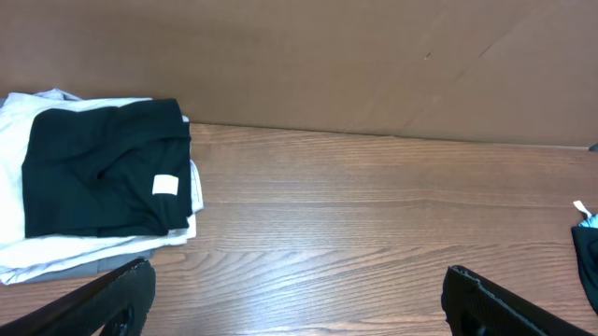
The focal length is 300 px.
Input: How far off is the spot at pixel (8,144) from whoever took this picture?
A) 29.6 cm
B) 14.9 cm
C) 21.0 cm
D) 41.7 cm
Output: D)
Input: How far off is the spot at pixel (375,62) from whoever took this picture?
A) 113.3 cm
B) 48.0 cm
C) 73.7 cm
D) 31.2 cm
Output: B)
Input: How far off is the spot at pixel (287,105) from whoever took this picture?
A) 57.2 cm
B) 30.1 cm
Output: A)
